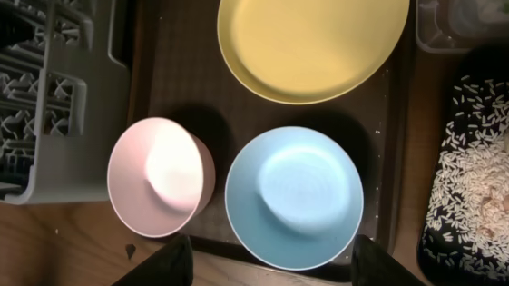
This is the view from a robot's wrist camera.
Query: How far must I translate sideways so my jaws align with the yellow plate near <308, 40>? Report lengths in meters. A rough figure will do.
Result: 0.04 m to the right
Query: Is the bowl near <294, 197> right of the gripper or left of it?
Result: right
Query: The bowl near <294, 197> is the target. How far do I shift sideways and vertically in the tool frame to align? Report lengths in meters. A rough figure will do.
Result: 0.02 m to the right, 0.09 m down
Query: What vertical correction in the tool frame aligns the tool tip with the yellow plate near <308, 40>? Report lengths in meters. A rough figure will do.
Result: 0.05 m up
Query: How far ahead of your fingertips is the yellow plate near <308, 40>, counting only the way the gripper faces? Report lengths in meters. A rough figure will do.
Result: 0.25 m
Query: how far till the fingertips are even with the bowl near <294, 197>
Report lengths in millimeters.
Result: 175 mm
